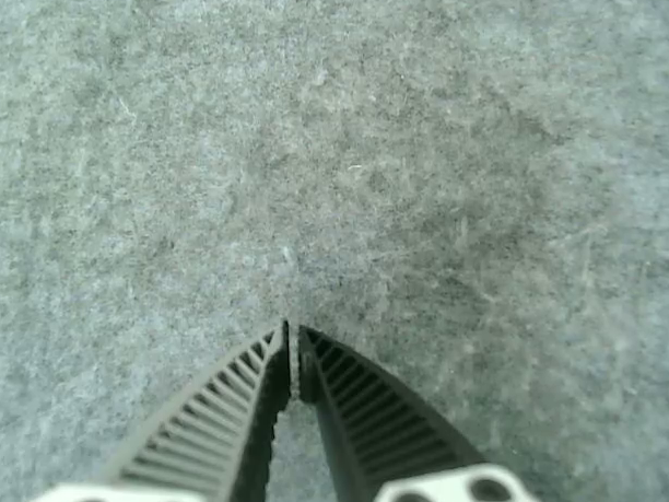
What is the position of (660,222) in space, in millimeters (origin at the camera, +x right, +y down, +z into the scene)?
(95, -8, 148)

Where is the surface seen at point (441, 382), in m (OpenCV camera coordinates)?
(0.030, 0.037, 0.142)

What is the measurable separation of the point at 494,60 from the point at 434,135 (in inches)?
1.17

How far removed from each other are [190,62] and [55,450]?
120 millimetres

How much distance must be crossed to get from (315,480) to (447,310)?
60 millimetres

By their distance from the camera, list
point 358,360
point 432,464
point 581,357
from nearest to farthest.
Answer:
point 432,464 < point 358,360 < point 581,357

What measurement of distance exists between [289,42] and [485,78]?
0.061 metres

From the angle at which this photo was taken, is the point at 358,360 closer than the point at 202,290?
Yes

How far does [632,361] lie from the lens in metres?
0.143

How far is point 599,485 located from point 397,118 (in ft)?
0.388

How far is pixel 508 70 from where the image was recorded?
153 mm

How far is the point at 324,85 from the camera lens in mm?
153

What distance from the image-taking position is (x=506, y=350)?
0.143 meters

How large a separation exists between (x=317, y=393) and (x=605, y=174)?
0.108 meters

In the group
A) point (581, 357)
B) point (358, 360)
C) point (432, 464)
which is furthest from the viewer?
point (581, 357)

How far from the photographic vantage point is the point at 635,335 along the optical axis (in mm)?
144

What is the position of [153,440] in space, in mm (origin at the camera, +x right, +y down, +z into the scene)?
(-31, 33, 86)

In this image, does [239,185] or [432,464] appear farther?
[239,185]

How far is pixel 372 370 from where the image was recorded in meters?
0.106

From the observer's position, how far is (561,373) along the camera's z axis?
142 mm

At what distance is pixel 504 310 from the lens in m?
0.144

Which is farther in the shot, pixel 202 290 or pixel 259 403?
pixel 202 290

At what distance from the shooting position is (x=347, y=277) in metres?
0.146
